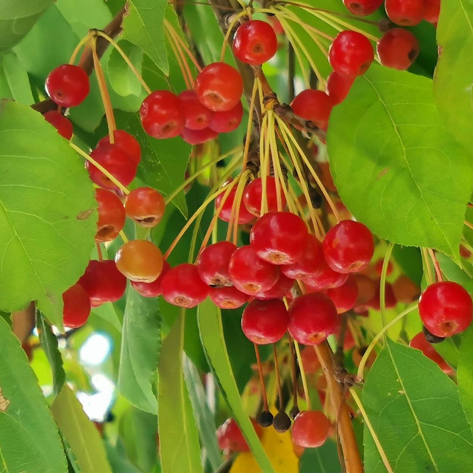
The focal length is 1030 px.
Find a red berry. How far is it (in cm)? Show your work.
Position in the image: (279, 237)
Edges: (249, 236), (306, 238)
Apparent span = sqrt((306 - 249)**2 + (238 - 236)**2) = 57 px
Physical span ~ 1.1 cm
Distance = focal length * physical span / apparent span = 1030 * 1.1 / 57 = 19.9 cm
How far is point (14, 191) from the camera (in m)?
0.178
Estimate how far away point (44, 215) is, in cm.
17.8
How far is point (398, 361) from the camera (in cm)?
21.0
